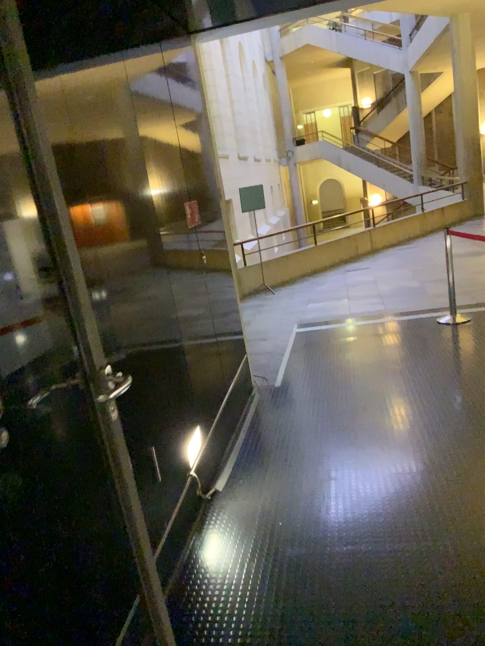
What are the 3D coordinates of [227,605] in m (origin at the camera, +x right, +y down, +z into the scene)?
(-0.05, 1.12, 2.06)

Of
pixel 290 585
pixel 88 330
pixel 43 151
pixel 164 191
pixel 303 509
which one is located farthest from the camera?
pixel 164 191

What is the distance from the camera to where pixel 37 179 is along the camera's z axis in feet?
4.22

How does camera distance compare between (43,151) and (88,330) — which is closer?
(43,151)

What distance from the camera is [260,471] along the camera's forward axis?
308cm

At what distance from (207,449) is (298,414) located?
0.88 meters

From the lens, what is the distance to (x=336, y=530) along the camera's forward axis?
2430mm

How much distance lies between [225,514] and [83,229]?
1577mm

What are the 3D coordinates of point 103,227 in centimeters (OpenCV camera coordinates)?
(-55, -35, 212)

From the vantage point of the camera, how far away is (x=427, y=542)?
7.36 feet

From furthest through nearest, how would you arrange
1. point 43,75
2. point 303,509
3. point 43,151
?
point 303,509 → point 43,75 → point 43,151

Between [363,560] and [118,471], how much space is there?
125 centimetres

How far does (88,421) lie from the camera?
4.79 ft

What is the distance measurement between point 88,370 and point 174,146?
2.24 m

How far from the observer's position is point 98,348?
55.8 inches

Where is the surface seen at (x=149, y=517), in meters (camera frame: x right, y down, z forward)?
(-0.40, 0.87, 2.31)

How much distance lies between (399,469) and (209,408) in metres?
1.15

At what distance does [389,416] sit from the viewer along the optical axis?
139 inches

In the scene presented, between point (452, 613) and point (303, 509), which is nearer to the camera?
point (452, 613)

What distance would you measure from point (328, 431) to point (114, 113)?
228 centimetres

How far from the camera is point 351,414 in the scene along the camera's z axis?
3.67 m

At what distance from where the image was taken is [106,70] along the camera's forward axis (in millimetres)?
2176

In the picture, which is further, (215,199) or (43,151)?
(215,199)
